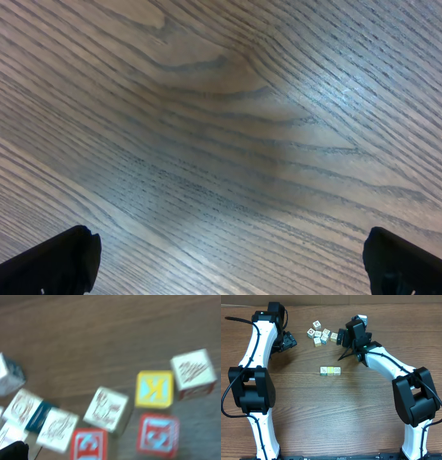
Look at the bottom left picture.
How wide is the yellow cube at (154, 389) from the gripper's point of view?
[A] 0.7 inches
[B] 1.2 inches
B
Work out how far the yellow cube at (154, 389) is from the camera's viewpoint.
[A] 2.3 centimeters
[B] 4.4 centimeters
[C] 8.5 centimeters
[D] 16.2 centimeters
D
